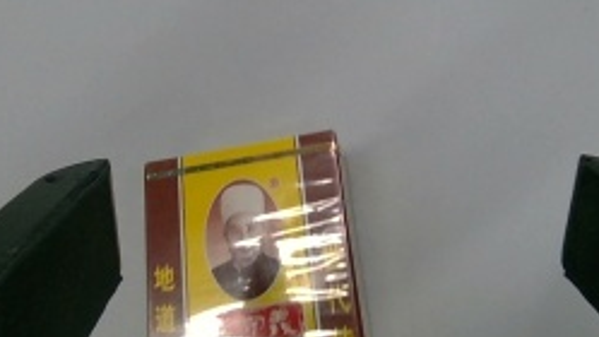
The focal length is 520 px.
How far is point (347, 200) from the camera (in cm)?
14.7
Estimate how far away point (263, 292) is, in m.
0.140
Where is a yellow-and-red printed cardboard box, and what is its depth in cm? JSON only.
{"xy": [256, 326], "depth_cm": 13.8}
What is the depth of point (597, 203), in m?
0.085
